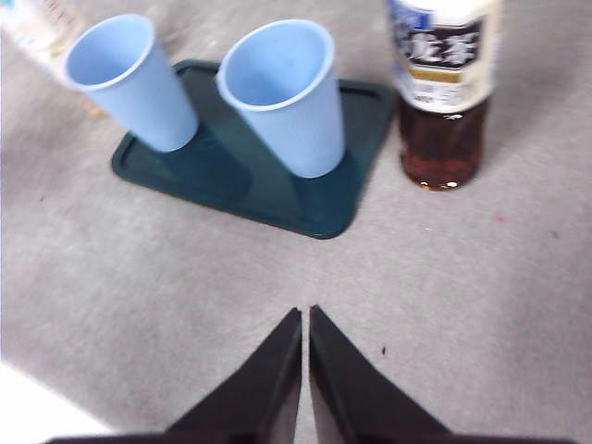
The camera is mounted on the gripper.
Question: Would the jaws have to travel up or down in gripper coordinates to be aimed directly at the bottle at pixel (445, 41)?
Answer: up

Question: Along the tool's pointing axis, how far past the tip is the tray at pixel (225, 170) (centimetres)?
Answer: approx. 27.8 centimetres

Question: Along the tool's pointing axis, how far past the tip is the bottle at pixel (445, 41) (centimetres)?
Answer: approx. 11.8 centimetres

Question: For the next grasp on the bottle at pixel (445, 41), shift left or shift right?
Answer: right

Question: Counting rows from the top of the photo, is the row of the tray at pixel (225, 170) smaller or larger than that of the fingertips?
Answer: smaller

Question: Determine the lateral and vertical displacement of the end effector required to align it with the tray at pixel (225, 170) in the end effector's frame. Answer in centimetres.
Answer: 7.4 centimetres to the left; 2.6 centimetres down

